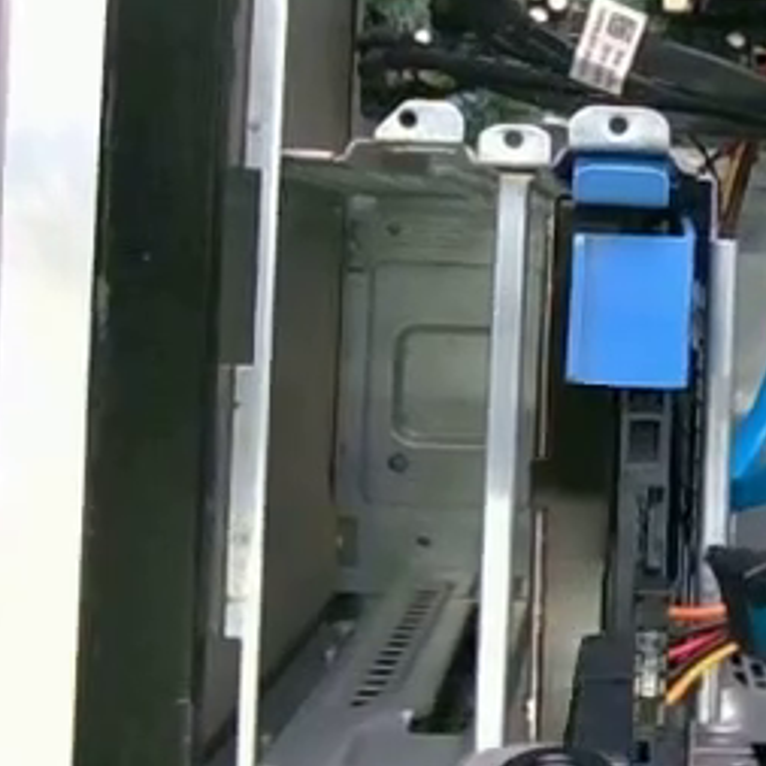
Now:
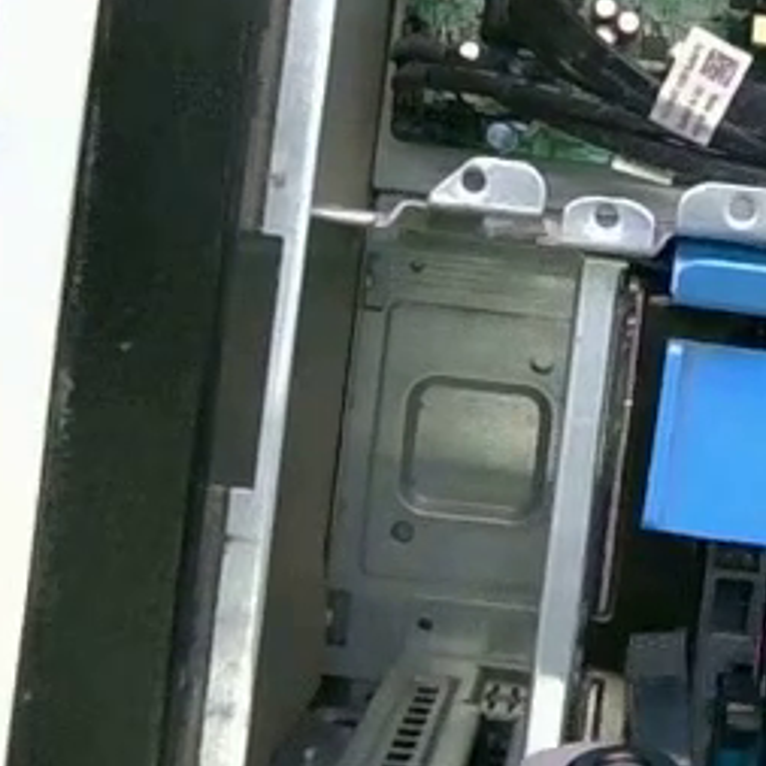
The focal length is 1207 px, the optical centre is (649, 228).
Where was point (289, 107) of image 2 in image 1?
[258, 69]
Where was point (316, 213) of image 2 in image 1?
[286, 153]
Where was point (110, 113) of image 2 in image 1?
[122, 82]
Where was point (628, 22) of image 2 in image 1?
[557, 2]
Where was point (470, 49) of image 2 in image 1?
[423, 35]
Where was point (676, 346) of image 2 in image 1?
[580, 238]
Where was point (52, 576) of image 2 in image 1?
[104, 437]
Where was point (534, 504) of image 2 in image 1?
hidden
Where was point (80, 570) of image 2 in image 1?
[125, 431]
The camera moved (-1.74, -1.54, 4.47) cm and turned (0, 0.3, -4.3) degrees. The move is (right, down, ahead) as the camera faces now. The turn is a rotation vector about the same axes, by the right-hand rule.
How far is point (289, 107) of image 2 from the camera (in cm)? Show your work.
Match in image 1: (258, 69)
Lens distortion: small
With the camera's turn undone = (258, 69) rotated by (0, -0.3, 4.3) degrees = (264, 40)
Shift in y = 40 - 107 = -67 px
Pixels from centre = 40 - 228 = -188 px
Depth = (focal length × move down - pixels from centre × move ahead) / shift = (1207 × (-1.54) - (-188) × 4.47) / (-67) = (-1858.78 - (-840.36)) / (-67) = -1018.42 / (-67) = 15.2 cm
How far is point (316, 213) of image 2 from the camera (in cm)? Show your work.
Match in image 1: (286, 153)
Lens distortion: small
With the camera's turn undone = (286, 153) rotated by (0, -0.3, 4.3) degrees = (286, 126)
Shift in y = 126 - 213 = -87 px
Pixels from centre = 126 - 228 = -102 px
Depth = (focal length × move down - pixels from centre × move ahead) / shift = (1207 × (-1.54) - (-102) × 4.47) / (-87) = (-1858.78 - (-455.94)) / (-87) = -1402.84 / (-87) = 16.1 cm
